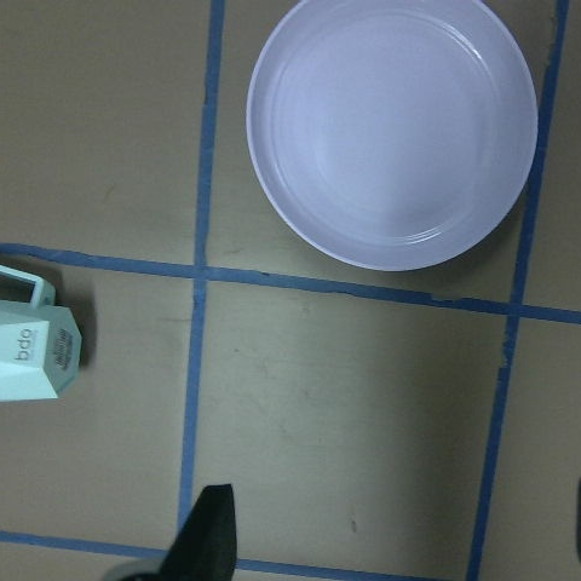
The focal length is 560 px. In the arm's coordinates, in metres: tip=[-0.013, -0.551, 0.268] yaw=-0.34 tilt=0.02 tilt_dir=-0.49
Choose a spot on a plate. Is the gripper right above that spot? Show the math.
Plate: at (392, 109)
Spot straight below the gripper: (371, 325)
Offset right in the image ≈ 0.019 m
Offset up in the image ≈ 0.160 m
Image right, in the arm's axes = (cos(yaw), sin(yaw)) = (cos(-0.34), sin(-0.34)) = (0.943, -0.333)
Image up, in the arm's axes = (-sin(yaw), cos(yaw)) = (0.333, 0.943)
Move = offset right × image right + offset up × image up = 0.019 × (0.943, -0.333) + 0.160 × (0.333, 0.943) = (0.071, 0.145) m
Goal = tip + move = (-0.013, -0.551) + (0.071, 0.145) = (0.058, -0.406) m
Length of the move = √(0.071² + 0.145²) = 0.161 m
Lined up (within 0.02 m)? 0.161 ≥ 0.02, so no
